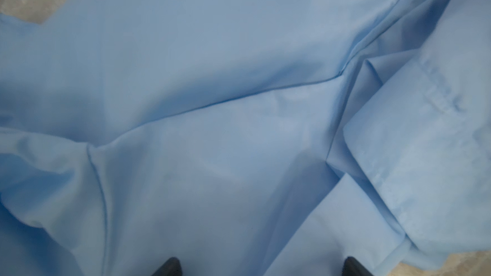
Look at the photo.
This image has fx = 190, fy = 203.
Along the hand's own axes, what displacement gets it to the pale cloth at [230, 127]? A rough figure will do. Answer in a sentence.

In gripper coordinates, the offset from the fingertips to the pale cloth at [230, 127] is 19 millimetres left, 51 millimetres up and 49 millimetres forward.

